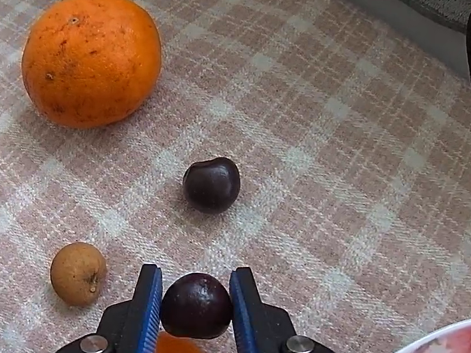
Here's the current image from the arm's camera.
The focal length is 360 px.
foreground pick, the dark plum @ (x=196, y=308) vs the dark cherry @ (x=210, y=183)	The dark plum
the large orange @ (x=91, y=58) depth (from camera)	143 millimeters
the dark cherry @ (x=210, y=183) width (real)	25 millimeters
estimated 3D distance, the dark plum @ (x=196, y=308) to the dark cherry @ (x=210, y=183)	57 millimeters
